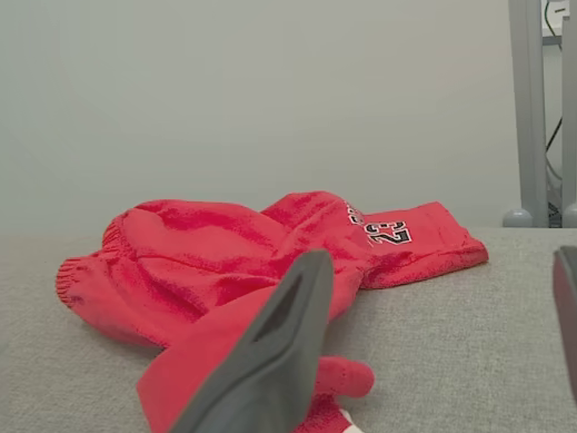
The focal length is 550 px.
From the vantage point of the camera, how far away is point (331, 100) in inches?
27.03

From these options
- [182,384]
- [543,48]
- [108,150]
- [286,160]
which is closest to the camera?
[182,384]

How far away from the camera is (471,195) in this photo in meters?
0.671

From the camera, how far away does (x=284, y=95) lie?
0.711 meters

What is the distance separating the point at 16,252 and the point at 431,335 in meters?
0.419

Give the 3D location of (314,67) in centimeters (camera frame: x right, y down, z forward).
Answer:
(3.0, -18.1, 67.6)

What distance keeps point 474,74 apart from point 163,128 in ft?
1.407

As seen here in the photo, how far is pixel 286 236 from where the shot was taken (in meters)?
0.381

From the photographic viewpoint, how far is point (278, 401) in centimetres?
8.2

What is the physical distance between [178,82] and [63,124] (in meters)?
0.205

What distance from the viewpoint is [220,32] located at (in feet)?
2.311

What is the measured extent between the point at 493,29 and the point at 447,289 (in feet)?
1.214

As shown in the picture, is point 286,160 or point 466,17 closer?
point 466,17

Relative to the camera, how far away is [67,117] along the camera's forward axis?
86.3 centimetres

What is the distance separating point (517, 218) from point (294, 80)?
1.083 ft

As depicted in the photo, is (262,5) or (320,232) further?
(262,5)

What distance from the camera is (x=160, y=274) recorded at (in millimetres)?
336

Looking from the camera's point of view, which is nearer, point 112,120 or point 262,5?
point 262,5

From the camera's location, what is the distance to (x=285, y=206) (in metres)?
0.417

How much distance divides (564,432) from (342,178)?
0.542m

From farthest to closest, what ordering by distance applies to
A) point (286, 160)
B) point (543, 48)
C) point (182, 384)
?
1. point (286, 160)
2. point (543, 48)
3. point (182, 384)

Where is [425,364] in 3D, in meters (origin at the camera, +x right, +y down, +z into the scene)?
(0.067, 0.073, 0.270)

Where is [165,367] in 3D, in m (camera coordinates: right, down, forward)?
(-0.049, 0.063, 0.256)
